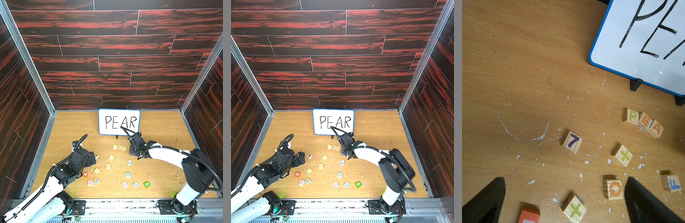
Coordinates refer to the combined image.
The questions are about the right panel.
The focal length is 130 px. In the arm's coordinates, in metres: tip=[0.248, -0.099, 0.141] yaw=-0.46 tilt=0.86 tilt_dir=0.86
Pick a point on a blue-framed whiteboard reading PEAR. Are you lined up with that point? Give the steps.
Blue-framed whiteboard reading PEAR: at (620, 63)
Going straight down, the gripper lands at: (539, 170)
Offset right in the picture ≈ 0.177 m
Offset up in the picture ≈ 0.218 m
Picture right, in the arm's axes = (cos(yaw), sin(yaw)) = (cos(-0.46), sin(-0.46)) = (0.896, -0.444)
Picture up, in the arm's axes = (-sin(yaw), cos(yaw)) = (0.444, 0.896)
Move = offset right × picture right + offset up × picture up = 0.177 × (0.896, -0.444) + 0.218 × (0.444, 0.896) = (0.255, 0.117) m
Target = tip + move = (0.248, -0.099) + (0.255, 0.117) = (0.503, 0.018) m
Length of the move = √(0.255² + 0.117²) = 0.281 m
Lined up (within 0.02 m)? 0.281 ≥ 0.02, so no
